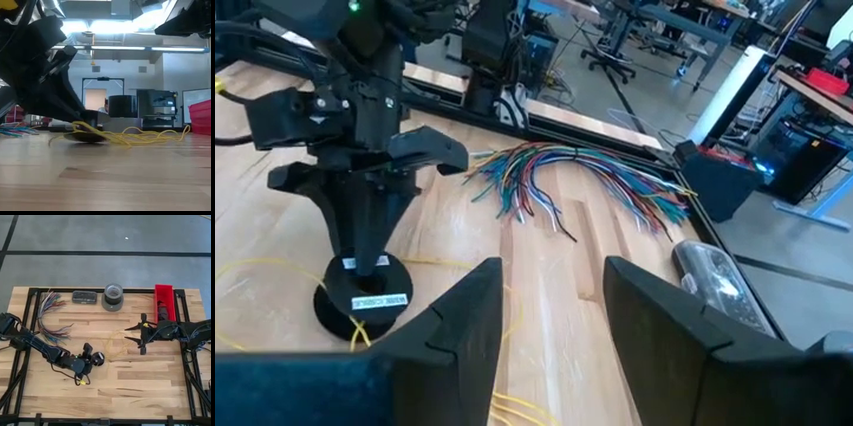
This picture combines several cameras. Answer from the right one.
Input: How far is the black spool located at <362, 300> from my fingertips, in millimeters?
Output: Straight-line range from the fingertips to the black spool located at <362, 300>: 210 mm.
